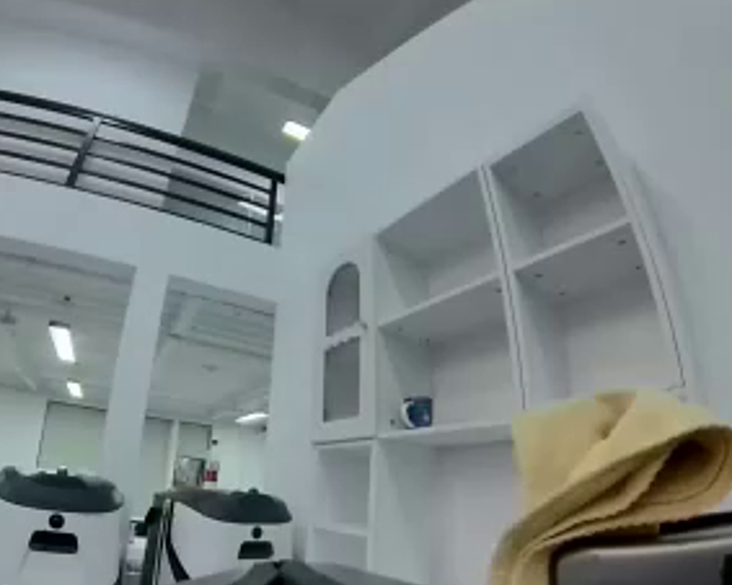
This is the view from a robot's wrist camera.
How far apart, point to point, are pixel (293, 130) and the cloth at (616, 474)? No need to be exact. 4.6 m
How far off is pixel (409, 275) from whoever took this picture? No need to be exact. 1.3 m
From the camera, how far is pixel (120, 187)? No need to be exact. 2.5 m
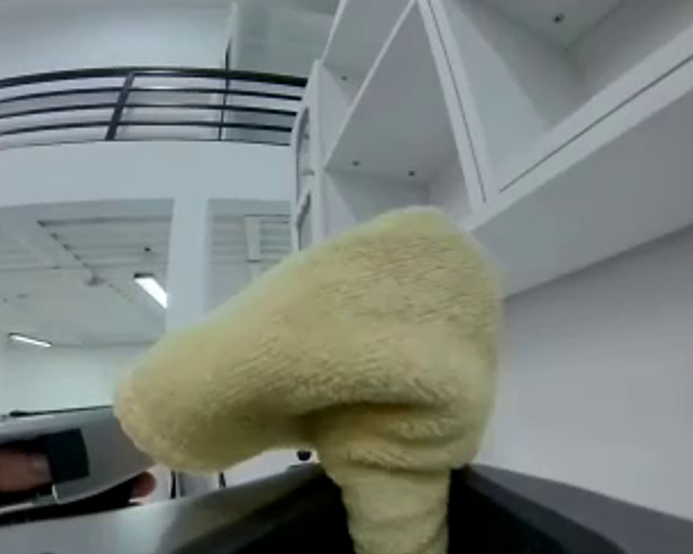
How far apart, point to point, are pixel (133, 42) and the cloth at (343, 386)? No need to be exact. 4.2 m
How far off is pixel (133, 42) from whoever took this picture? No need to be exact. 2.8 m
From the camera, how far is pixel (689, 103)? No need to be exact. 0.1 m
